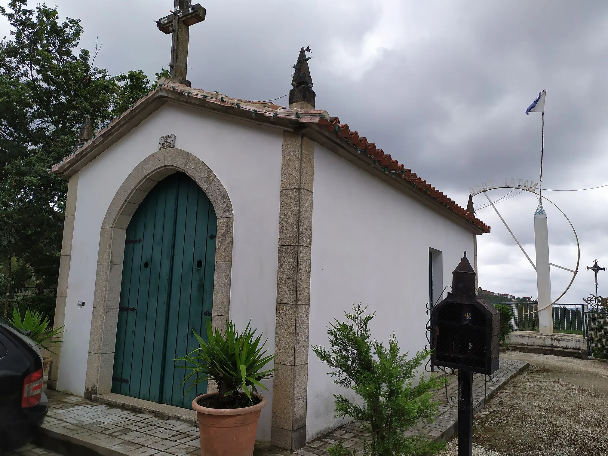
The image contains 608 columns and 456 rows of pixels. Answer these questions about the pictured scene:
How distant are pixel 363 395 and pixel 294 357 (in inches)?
37.7

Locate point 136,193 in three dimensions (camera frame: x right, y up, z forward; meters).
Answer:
(-2.29, 0.47, 5.59)

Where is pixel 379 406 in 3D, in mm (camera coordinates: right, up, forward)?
(559, -1318, 3030)

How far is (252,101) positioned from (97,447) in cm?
381

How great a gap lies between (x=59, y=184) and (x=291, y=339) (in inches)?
374

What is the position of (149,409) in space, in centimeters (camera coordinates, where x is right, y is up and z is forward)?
(-177, -208, 469)

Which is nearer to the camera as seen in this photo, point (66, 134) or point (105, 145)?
point (105, 145)

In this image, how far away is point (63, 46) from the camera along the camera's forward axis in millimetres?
12622

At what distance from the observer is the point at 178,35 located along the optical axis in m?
6.05

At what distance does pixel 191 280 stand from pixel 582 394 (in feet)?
21.9

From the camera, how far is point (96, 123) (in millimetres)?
12444

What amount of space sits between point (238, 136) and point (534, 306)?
45.1 feet

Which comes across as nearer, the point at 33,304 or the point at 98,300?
the point at 98,300

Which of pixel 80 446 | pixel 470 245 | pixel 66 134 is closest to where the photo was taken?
pixel 80 446

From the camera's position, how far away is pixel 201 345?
3625 millimetres

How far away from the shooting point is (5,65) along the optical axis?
1190 cm

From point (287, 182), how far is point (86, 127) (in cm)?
445

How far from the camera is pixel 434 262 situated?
7.81m

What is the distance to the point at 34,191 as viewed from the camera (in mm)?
10557

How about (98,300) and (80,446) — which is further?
(98,300)

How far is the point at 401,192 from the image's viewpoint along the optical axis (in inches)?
251

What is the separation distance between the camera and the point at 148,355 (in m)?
5.23

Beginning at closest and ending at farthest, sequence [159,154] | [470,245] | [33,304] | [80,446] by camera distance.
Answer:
[80,446] → [159,154] → [33,304] → [470,245]
